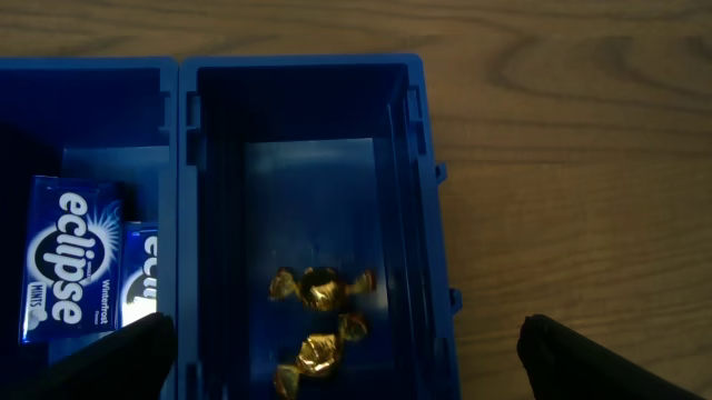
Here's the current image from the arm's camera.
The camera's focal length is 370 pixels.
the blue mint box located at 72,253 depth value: 17.5 centimeters
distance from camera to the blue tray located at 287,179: 22.2 centimeters
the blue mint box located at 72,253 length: 7.6 centimeters
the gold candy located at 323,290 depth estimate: 19.7 centimeters
